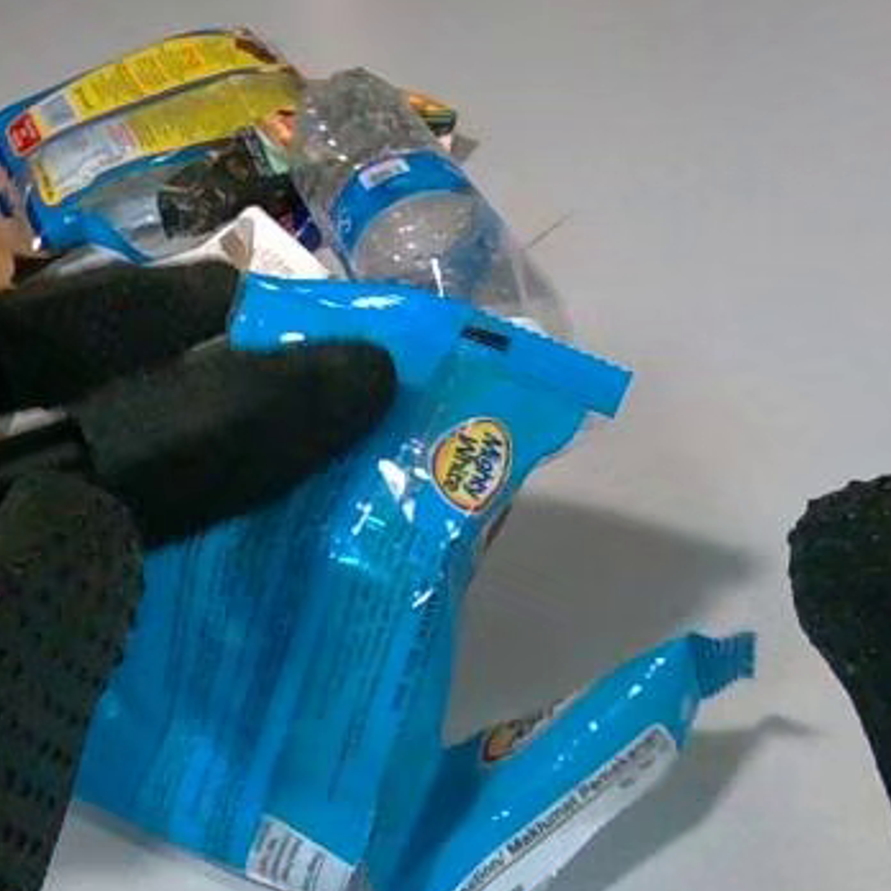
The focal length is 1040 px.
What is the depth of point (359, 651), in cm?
18.9
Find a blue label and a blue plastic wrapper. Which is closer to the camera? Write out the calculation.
Blue label: at (405, 175), depth ≈ 32.1 cm
Blue plastic wrapper: at (270, 715), depth ≈ 19.5 cm
Comparison: 19.5 < 32.1
Closer: blue plastic wrapper
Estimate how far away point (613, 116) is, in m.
0.442
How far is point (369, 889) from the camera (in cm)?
18.6
